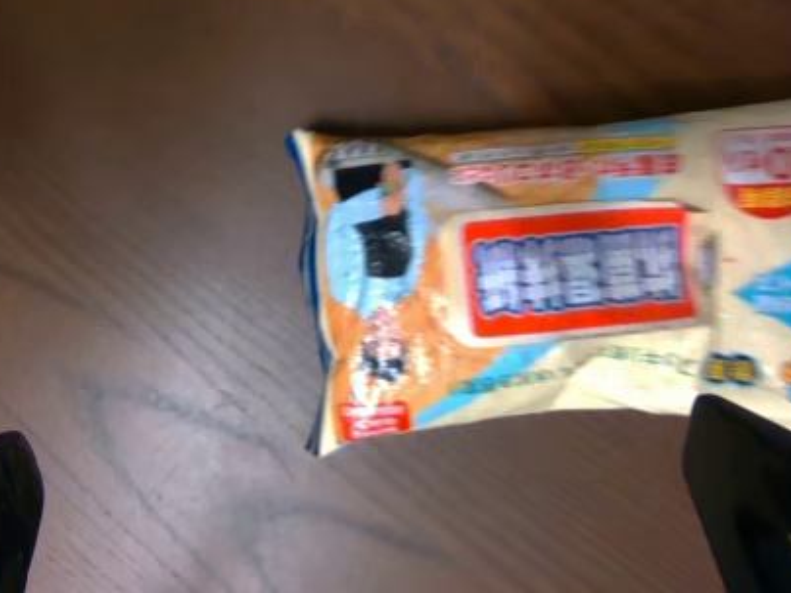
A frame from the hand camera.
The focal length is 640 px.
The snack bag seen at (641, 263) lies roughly 0.174 metres from the fingertips.
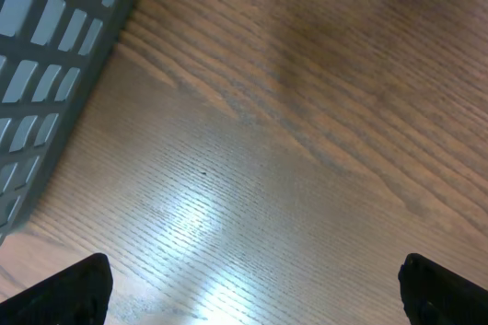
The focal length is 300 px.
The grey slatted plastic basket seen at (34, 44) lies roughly 0.160 metres from the fingertips.
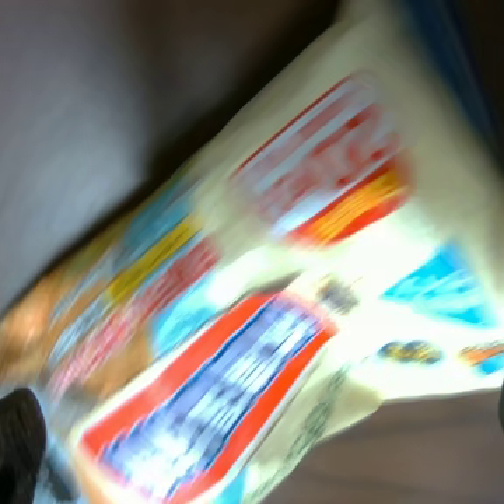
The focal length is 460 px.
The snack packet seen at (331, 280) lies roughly 0.050 metres from the fingertips.
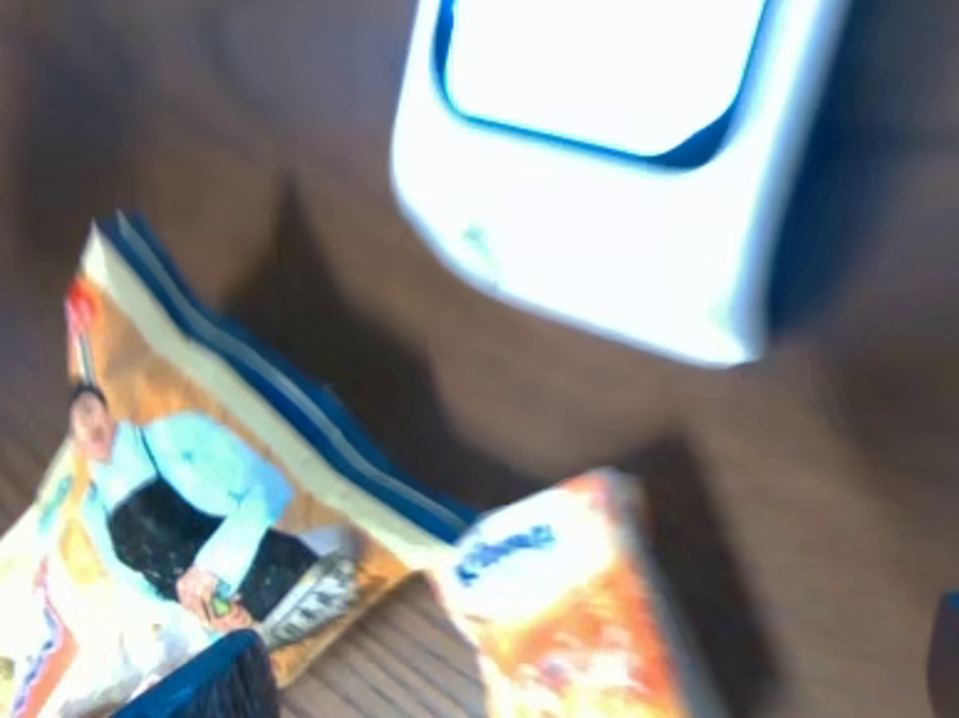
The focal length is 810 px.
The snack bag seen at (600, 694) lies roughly 0.079 metres from the fingertips.
